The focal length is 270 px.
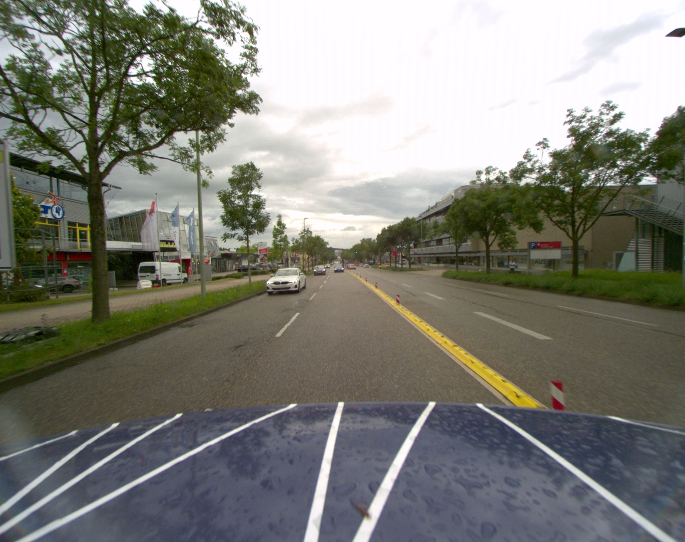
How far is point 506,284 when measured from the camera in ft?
60.1

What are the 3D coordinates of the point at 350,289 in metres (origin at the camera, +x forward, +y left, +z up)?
(16.51, -0.45, -1.12)

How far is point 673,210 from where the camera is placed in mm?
20364

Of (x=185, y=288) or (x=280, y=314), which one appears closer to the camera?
(x=280, y=314)

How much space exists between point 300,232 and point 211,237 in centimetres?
2809

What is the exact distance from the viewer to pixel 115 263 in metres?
40.1

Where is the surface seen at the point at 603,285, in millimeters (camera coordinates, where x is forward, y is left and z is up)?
(11969, -11503, -649)

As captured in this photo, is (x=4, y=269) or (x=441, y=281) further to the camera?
(x=441, y=281)

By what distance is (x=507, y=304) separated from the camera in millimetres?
10066

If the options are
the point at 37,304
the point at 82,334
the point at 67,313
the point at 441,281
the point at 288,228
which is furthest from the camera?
the point at 288,228

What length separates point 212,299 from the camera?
11529 millimetres

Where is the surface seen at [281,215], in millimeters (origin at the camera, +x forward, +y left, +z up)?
(25518, 5790, 5276)

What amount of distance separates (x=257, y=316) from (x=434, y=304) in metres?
6.43

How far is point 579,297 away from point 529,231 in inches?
1337

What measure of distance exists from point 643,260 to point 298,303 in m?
30.3

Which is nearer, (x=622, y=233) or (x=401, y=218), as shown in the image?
(x=622, y=233)

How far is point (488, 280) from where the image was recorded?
21.1m

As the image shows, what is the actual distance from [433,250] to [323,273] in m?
48.6

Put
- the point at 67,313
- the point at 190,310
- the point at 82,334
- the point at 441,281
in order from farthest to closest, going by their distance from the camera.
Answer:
the point at 441,281 > the point at 67,313 > the point at 190,310 > the point at 82,334

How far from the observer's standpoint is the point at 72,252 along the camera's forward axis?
26.9m

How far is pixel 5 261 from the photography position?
13.9 ft

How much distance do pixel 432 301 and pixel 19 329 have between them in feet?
42.4

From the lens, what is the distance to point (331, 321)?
26.1 feet
